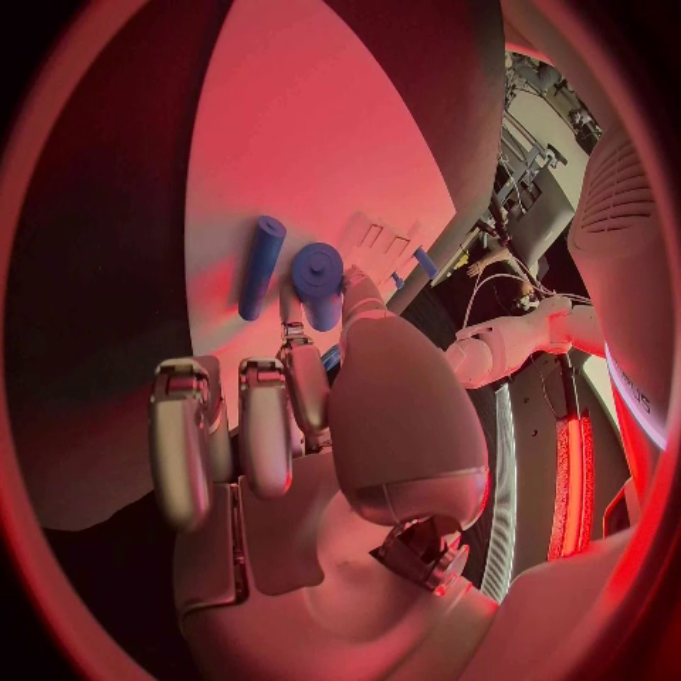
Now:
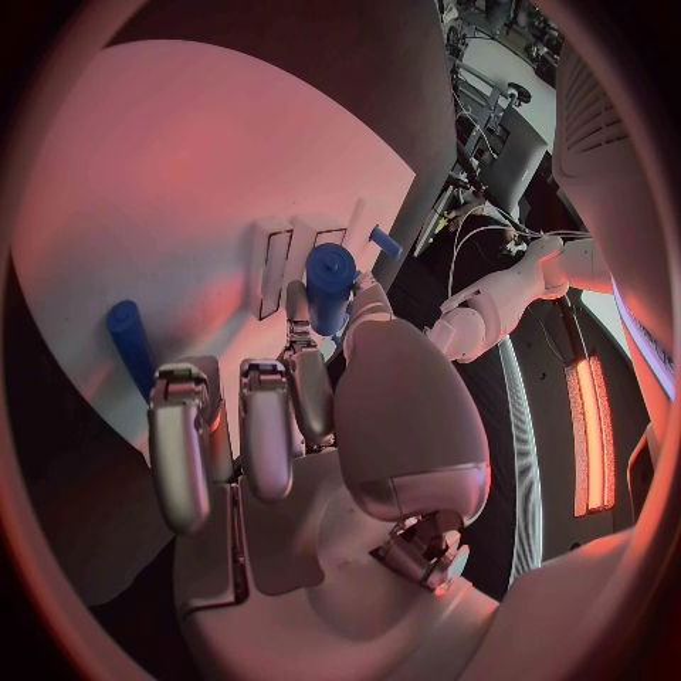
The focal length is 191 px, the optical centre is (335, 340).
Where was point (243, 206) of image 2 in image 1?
[359, 194]
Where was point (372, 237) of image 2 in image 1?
[415, 255]
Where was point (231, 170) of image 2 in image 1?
[364, 166]
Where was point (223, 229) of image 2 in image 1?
[343, 203]
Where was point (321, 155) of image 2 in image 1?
[408, 179]
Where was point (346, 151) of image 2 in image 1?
[422, 182]
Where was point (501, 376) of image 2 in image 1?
[494, 425]
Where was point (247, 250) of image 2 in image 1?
[347, 227]
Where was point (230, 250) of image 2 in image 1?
[339, 221]
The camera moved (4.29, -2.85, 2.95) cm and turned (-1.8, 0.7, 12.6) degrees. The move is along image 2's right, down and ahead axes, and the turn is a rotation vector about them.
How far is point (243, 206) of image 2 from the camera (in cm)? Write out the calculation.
Same point in image 1: (359, 194)
Lens distortion: too large to triangulate
Estimated depth ≈ 8.0 cm
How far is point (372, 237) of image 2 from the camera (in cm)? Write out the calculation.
Same point in image 1: (415, 255)
Lens distortion: too large to triangulate
Estimated depth ≈ 22.3 cm
